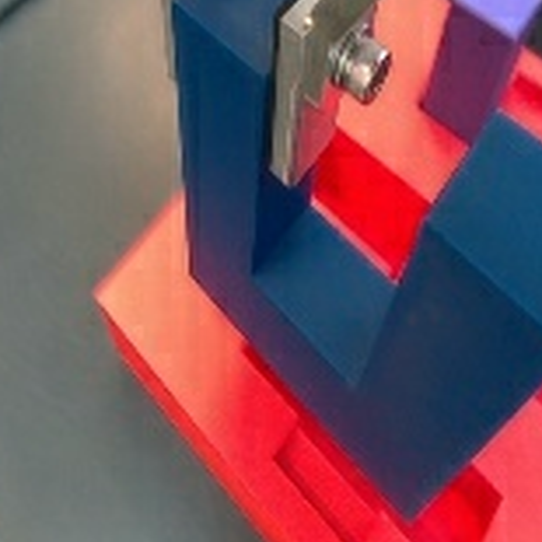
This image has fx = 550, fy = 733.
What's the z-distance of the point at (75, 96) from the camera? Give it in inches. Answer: It's roughly 13.9 in from the lens.
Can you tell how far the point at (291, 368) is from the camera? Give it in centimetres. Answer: I'd estimate 19.2 cm.
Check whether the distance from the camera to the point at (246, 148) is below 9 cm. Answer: No.
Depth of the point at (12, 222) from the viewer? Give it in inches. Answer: Around 12.5 in.
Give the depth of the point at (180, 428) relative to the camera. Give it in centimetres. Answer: 26.9 cm or so.
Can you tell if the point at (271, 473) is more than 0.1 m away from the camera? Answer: Yes.
